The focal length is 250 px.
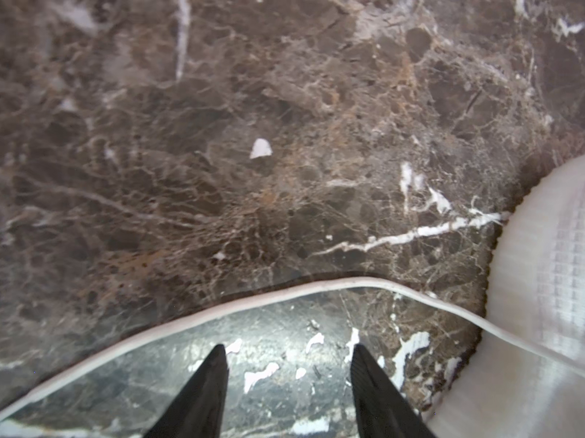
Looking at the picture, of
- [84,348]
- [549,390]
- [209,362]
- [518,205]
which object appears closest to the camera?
[209,362]

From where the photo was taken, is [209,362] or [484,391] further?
[484,391]

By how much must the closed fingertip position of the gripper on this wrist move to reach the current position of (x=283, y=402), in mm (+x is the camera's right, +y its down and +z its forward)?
(-2, 45, 44)

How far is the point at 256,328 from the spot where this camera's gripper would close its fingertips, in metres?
0.038

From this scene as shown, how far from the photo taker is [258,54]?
112 millimetres

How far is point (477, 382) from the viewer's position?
0.159 metres

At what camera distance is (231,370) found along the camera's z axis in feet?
0.417

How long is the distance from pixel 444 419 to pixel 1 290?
24.0cm

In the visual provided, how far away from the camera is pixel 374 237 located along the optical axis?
0.466ft

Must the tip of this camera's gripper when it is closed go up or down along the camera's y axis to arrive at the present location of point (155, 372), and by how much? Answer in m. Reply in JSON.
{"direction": "down", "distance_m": 0.018}

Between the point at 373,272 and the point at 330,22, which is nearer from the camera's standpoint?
the point at 330,22

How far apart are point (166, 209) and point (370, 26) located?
5.16 inches

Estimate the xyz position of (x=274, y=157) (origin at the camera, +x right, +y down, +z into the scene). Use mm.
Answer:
(-9, -28, 120)

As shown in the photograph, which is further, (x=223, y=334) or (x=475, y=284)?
(x=475, y=284)

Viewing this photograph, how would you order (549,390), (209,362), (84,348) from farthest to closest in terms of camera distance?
1. (549,390)
2. (84,348)
3. (209,362)

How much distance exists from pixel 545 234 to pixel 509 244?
0.057 ft

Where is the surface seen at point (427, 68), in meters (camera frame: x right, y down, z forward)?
(0.075, -0.079, 0.139)

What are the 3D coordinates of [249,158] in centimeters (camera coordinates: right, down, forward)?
(-2.1, -2.7, 11.7)

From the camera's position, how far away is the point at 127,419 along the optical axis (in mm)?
115

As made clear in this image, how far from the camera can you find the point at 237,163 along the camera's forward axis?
115mm

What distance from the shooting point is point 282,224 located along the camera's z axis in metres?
0.125

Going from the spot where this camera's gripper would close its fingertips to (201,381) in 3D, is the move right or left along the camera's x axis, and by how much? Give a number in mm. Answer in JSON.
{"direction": "left", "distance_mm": 25}

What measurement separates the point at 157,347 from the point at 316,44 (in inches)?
6.12

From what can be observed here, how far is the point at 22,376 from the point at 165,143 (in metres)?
0.109

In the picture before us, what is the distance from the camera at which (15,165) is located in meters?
0.092

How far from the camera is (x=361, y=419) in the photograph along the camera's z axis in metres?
0.084

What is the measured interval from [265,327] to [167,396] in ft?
0.182
